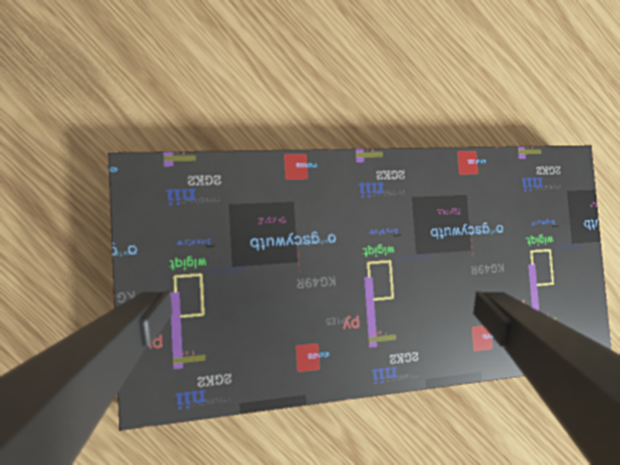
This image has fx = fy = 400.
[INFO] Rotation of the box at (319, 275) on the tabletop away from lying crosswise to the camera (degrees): 4
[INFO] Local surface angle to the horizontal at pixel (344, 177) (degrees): 0
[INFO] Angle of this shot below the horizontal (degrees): 79
